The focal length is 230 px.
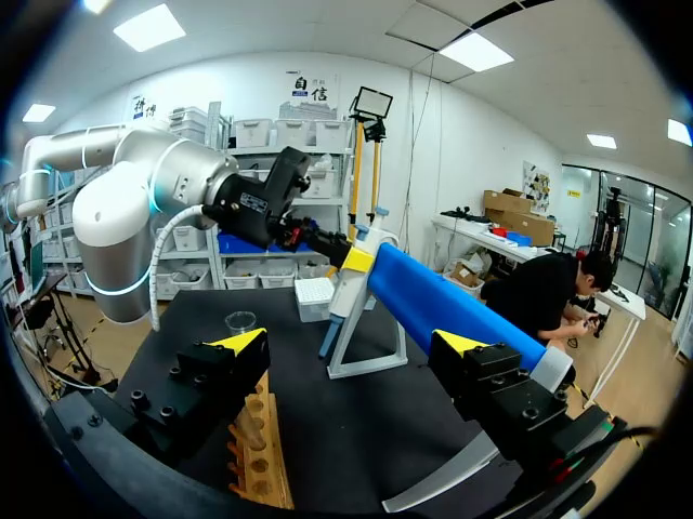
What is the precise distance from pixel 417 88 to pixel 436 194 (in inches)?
54.94

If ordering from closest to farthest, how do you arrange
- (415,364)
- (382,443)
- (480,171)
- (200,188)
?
(200,188) < (382,443) < (415,364) < (480,171)

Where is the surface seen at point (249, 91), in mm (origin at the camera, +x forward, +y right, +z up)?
(1746, -1046, 1668)

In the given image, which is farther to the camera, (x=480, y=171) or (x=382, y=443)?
(x=480, y=171)

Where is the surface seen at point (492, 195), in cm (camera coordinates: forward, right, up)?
(260.2, 191.2, 78.4)

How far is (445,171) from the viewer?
8.563ft

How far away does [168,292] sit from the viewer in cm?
161.9

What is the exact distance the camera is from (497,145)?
2.704 meters

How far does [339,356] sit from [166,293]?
214.3cm

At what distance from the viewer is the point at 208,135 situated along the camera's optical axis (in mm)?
1368

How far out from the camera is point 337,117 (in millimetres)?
2082

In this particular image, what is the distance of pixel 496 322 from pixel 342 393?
32.4 centimetres

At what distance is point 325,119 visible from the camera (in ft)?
6.745

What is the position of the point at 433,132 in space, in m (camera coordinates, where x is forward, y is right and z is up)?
(2.416, 1.022, 1.494)

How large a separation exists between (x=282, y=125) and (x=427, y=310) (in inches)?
71.30

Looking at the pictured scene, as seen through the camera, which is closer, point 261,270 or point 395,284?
point 395,284

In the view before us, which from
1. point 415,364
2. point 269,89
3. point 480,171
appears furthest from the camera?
point 480,171

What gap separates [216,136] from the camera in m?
1.396

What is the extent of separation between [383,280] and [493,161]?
3.533 metres

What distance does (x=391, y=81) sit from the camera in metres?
2.083

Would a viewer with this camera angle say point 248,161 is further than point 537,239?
No

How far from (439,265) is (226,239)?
2.563 meters

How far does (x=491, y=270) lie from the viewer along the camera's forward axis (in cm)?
274.1
